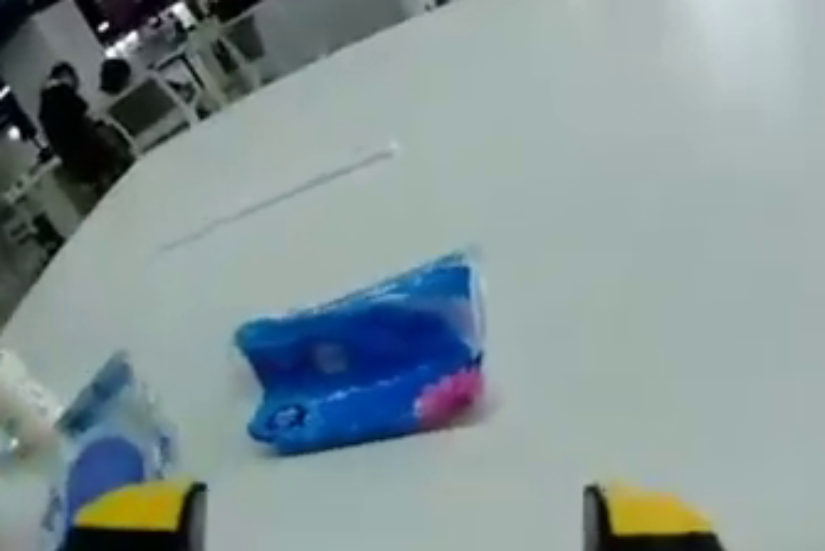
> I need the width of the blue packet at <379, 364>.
~7.5 centimeters
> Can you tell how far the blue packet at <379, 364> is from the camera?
~26.3 centimeters
